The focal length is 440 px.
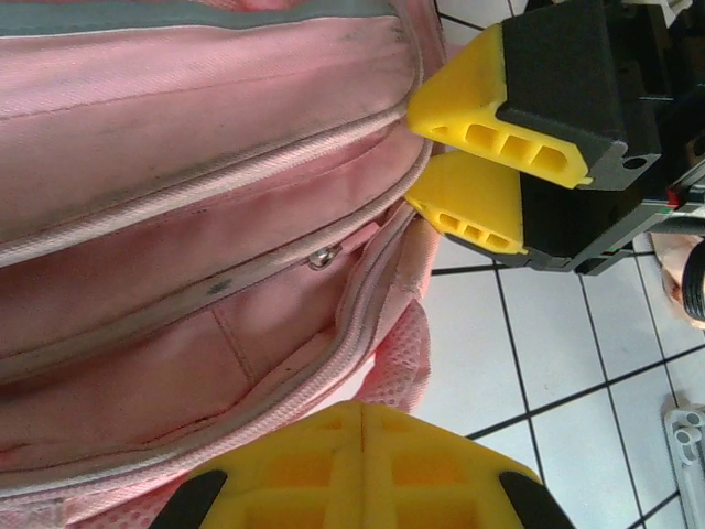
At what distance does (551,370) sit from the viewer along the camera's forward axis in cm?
31.0

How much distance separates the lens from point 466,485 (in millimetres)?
62

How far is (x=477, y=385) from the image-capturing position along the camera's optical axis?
0.27 metres

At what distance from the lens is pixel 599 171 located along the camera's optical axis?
5.24 inches

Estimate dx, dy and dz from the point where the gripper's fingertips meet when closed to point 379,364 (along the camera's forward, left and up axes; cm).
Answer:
(8.7, -1.1, -0.6)

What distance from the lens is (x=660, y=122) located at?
0.14 metres

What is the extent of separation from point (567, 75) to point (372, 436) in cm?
12.0

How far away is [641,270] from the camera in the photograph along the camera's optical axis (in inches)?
16.24

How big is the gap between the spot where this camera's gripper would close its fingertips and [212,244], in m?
0.09

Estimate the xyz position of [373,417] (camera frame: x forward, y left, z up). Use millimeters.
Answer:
(83, -4, -28)

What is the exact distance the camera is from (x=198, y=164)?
0.14 metres

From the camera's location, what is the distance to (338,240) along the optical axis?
0.565ft

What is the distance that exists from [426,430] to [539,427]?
0.25 metres

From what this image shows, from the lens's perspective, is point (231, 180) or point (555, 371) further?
point (555, 371)

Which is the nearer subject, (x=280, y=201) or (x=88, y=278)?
(x=88, y=278)

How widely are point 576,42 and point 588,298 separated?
271mm

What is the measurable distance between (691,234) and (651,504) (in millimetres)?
279

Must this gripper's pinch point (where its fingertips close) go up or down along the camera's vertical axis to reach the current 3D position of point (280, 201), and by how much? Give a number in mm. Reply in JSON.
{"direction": "up", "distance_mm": 59}

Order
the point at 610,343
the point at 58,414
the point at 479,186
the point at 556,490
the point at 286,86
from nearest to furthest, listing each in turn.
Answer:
the point at 58,414 → the point at 286,86 → the point at 479,186 → the point at 556,490 → the point at 610,343

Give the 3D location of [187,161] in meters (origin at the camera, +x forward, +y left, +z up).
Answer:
(0.140, 0.052, 0.034)

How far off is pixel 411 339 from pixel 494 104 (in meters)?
0.10

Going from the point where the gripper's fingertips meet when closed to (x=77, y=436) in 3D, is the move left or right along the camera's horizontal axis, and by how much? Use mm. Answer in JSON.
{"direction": "left", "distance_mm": 81}

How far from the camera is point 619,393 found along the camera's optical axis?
34.7cm

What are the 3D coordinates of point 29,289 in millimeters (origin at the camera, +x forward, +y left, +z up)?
(124, 93, -6)

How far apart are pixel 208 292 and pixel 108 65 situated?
7.6cm

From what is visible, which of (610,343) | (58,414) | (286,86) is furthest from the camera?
(610,343)

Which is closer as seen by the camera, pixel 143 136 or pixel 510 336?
pixel 143 136
